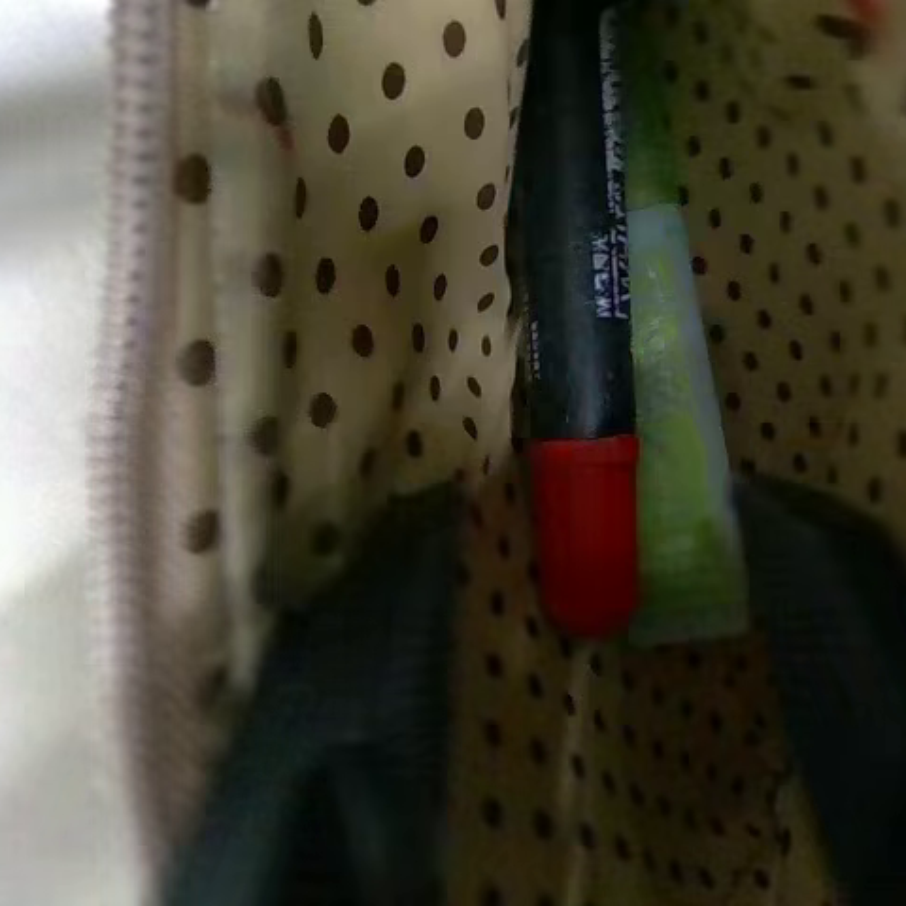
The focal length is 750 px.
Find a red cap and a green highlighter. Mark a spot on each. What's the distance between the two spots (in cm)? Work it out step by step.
Red cap: pixel (582, 480), depth ≈ 11.7 cm
Green highlighter: pixel (691, 561), depth ≈ 12.1 cm
Gap in the image plane ≈ 2.2 cm
Depth gap = 12.1 - 11.7 = 0.4 cm
Straight-line distance = sqrt(gap in the image plane^2 + depth gap^2) = sqrt(2.2^2 + 0.4^2) = 2.2 cm
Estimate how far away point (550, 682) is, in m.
0.118
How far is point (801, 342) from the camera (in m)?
0.130
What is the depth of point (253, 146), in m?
0.065
